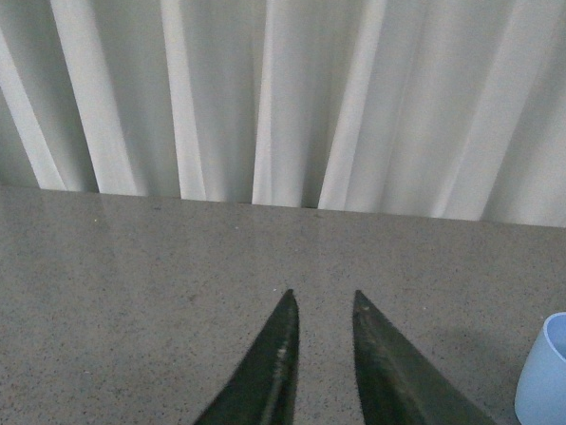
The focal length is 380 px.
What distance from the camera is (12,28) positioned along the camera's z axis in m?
0.563

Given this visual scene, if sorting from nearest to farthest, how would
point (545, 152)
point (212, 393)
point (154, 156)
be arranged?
point (212, 393), point (545, 152), point (154, 156)

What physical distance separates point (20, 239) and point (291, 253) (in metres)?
0.422

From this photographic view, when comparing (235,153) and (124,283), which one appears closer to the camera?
(124,283)

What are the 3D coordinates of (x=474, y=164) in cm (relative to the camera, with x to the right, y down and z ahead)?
(29.8, -7.5, 58.9)

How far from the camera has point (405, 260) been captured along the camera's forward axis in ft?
1.798

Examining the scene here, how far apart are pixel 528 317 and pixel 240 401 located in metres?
0.503

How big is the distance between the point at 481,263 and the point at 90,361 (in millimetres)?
517

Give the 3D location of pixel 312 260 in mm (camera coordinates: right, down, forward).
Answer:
(43, 70, 545)

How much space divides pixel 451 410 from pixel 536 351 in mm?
325

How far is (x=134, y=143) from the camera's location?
0.656 metres

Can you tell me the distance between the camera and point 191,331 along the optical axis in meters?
0.425

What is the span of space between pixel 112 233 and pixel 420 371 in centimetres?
61.1

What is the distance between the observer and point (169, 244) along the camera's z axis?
1.893ft

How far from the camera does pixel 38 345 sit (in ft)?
1.325

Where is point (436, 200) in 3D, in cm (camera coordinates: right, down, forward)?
(26.1, -2.1, 64.3)

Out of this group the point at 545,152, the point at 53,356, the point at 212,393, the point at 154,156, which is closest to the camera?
the point at 212,393

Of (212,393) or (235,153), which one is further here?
(235,153)

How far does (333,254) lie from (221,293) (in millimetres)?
177

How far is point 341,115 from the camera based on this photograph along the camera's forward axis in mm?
563

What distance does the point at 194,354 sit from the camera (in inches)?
15.65

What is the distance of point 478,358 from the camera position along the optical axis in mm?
396
